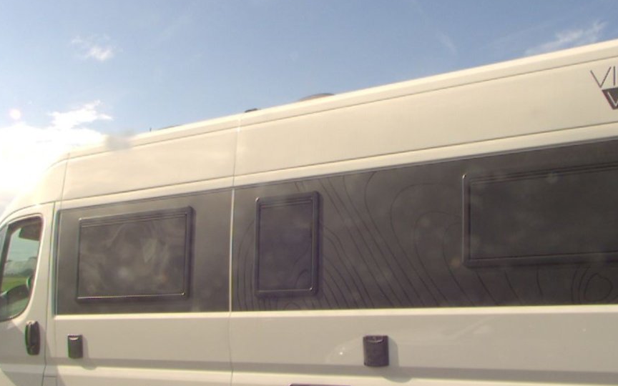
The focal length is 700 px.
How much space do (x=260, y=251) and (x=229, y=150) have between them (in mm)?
630

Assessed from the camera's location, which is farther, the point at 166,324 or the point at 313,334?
the point at 166,324

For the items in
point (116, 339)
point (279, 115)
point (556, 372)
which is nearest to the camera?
point (556, 372)

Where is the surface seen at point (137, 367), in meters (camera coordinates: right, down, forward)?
(-1.03, 0.99, 4.07)

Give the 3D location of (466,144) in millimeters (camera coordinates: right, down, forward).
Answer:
(721, -210, 3303)

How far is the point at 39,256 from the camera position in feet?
15.0

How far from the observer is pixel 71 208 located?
457 centimetres

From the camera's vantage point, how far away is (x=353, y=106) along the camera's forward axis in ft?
12.1

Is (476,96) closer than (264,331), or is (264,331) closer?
(476,96)

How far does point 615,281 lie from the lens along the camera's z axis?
2.88m

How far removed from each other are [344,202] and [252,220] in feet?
1.68

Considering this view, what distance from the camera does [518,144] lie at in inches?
126

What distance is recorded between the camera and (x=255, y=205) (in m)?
3.79

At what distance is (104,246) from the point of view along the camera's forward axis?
4.70m

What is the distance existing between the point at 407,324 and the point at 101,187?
2.25 m

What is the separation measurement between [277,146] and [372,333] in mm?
1129

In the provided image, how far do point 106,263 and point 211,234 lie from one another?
127 centimetres

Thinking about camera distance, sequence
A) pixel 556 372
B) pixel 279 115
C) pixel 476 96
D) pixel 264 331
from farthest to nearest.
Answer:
1. pixel 279 115
2. pixel 264 331
3. pixel 476 96
4. pixel 556 372

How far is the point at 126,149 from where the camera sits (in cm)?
446

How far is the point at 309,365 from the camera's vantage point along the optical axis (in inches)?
137

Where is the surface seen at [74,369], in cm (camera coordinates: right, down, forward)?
(-150, 107, 433)

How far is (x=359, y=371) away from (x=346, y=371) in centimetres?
7

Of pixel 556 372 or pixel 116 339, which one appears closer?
pixel 556 372
